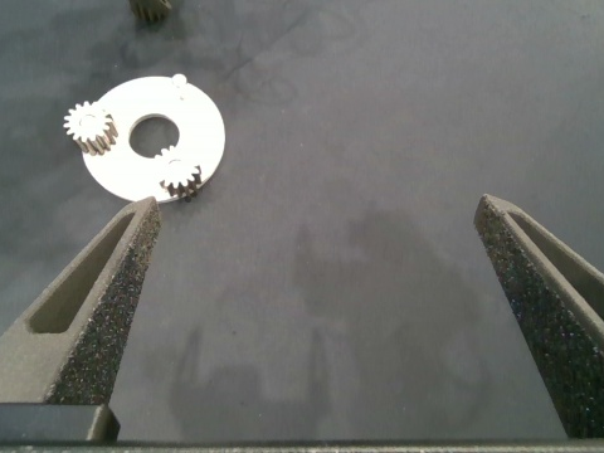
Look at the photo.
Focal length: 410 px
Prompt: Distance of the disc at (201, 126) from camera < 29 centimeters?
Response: no

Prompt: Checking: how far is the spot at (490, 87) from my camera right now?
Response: 47.2 centimeters

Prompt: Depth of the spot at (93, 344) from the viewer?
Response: 7.9 centimeters

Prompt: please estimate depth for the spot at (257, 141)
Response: 41.5 centimeters

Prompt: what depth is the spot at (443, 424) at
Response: 35.7 centimeters

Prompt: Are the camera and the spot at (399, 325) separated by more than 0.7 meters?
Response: no

